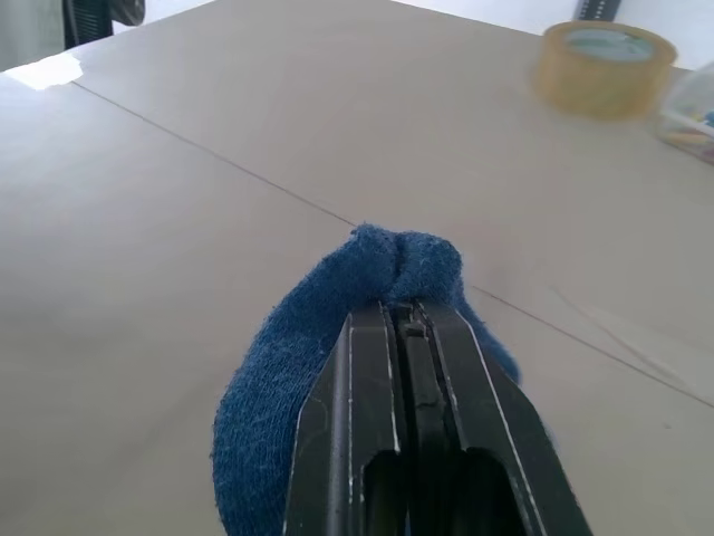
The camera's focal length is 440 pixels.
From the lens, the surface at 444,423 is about 6.1 centimetres away.
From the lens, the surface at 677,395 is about 20.8 centimetres away.
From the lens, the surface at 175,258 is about 27.3 centimetres away.
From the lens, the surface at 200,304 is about 24.7 centimetres away.
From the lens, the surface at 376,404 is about 6.1 centimetres away.
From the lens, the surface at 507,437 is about 5.8 centimetres away.
